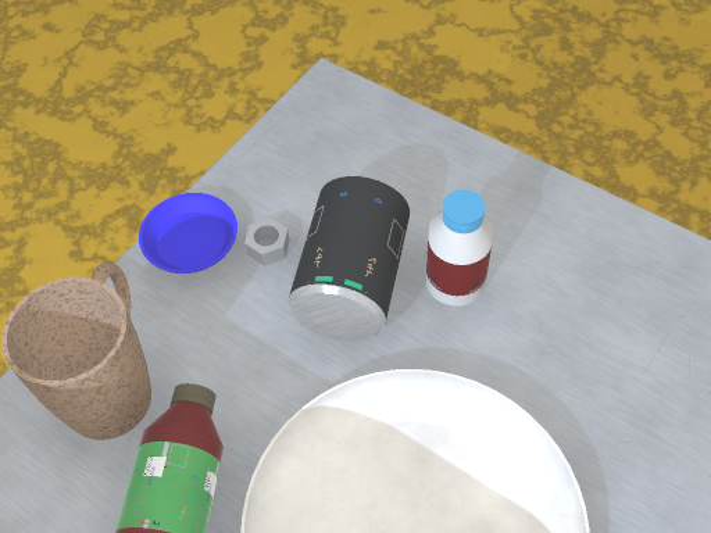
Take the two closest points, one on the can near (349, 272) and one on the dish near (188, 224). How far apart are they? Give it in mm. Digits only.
65
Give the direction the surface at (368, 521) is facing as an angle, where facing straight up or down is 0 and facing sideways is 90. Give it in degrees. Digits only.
0
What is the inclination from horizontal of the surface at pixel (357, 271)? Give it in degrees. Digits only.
21
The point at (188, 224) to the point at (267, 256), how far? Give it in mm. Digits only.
81
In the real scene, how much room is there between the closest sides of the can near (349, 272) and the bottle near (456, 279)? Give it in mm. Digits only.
19
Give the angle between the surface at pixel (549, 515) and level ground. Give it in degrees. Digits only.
24
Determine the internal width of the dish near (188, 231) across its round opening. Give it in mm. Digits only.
76
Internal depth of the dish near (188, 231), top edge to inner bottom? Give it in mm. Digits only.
12
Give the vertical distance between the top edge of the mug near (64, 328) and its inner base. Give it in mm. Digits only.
101
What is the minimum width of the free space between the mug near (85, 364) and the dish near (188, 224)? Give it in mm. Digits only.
45
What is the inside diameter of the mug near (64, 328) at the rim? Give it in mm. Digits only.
74
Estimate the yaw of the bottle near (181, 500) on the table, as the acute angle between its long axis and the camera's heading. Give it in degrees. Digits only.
10
